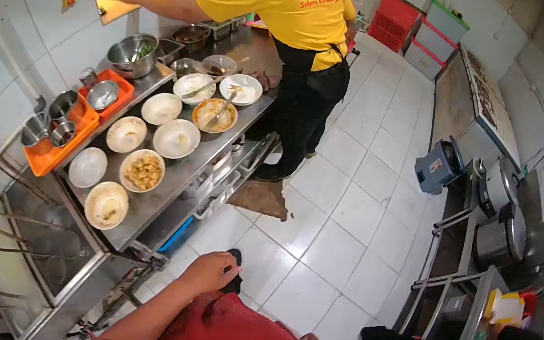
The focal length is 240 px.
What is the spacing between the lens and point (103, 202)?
25.01 inches

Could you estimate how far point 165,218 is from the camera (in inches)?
37.54

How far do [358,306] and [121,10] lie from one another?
2300 mm

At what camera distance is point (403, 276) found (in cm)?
170.2

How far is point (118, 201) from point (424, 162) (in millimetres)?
2437

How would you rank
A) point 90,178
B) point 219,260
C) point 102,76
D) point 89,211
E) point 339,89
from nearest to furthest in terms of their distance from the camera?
point 219,260, point 89,211, point 90,178, point 102,76, point 339,89

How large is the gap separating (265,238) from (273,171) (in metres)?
0.466

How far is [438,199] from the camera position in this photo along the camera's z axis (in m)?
2.119

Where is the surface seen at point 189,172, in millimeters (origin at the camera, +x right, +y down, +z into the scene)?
(-284, 10, 798)

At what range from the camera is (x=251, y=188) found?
66.86 inches

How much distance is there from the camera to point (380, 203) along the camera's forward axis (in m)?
1.924

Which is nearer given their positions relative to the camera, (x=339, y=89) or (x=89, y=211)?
(x=89, y=211)

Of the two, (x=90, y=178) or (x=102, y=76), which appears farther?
(x=102, y=76)

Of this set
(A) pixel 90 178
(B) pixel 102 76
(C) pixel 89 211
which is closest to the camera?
(C) pixel 89 211

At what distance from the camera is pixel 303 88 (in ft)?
3.253

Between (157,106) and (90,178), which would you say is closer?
(90,178)

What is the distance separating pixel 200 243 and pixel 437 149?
2.245 metres

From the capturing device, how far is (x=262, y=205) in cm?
167.2

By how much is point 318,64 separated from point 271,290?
1338 mm

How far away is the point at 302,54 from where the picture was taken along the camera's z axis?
2.771ft

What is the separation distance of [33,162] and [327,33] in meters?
1.156

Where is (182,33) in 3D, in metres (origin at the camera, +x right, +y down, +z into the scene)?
(-0.442, -0.722, 1.050)

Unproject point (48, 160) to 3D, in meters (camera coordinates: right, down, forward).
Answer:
(-0.754, -0.035, 0.557)
